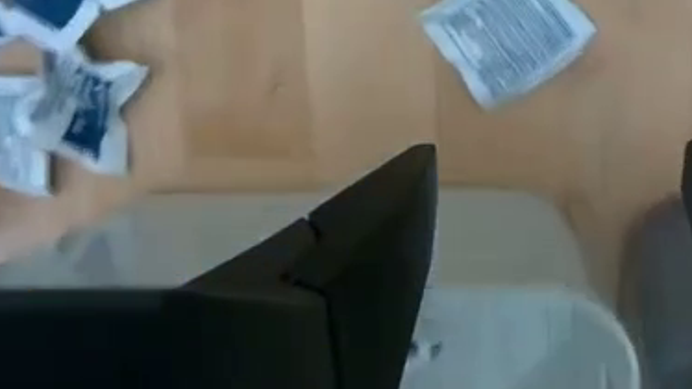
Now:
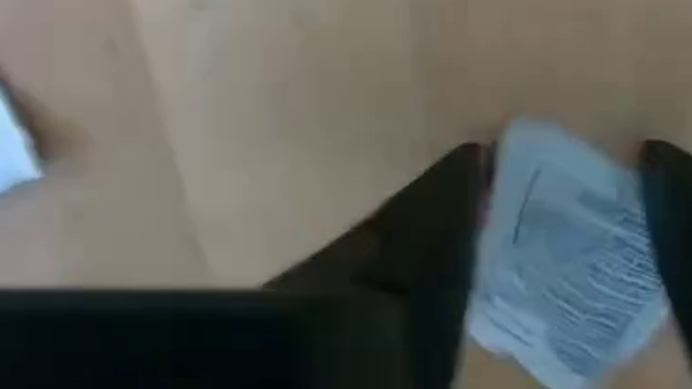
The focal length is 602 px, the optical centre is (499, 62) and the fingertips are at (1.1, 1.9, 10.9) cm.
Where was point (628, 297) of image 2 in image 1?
[532, 53]
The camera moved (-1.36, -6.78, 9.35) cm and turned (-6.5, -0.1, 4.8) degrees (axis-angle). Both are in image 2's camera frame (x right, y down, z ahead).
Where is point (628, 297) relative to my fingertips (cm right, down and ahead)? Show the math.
Match in image 1: (532, 53)
Lens distortion: small
Corrected for the turn = (532, 53) rotated by (6.5, 0.1, -4.8) degrees = (530, -18)
Shift in y = -18 − 297 = -315 px
Pixels from centre = -18 − 62 = -80 px
Depth = (focal length × move down − pixels from centre × move ahead) / shift = (602 × (-6.78) − (-80) × 9.35) / (-315) = (-4081.56 − (-748)) / (-315) = -3333.56 / (-315) = 10.6 cm
Right of the camera = (x − centre x) × depth / focal length = (628 − 499) × 10.6 / 602 = 2.3 cm
Down from the camera = (y − centre y) × depth / focal length = (297 − 62) × 10.6 / 602 = 4.1 cm
Offset = (right, down, depth) − fingertips = (2.3, 4.1, 10.6) − (1.1, 1.9, 10.9) = (1.2, 2.2, -0.3) cm
Between the fingers? no
